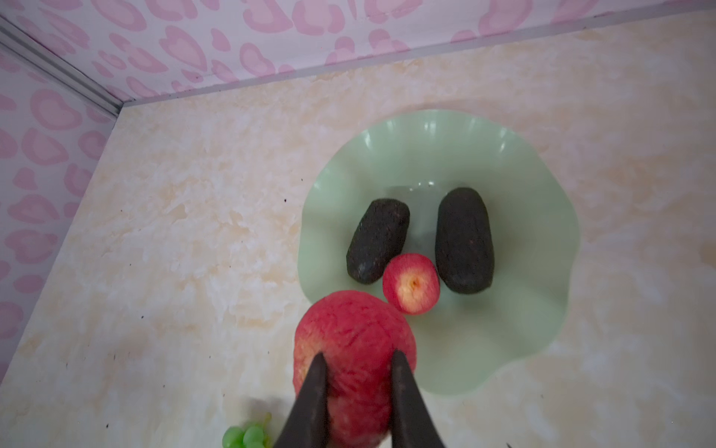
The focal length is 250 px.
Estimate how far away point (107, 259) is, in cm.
40.7
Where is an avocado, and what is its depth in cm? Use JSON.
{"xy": [381, 232], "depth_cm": 23.5}
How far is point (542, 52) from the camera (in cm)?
29.3
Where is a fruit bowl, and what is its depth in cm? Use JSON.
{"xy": [426, 153], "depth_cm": 25.5}
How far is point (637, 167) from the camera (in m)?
0.232
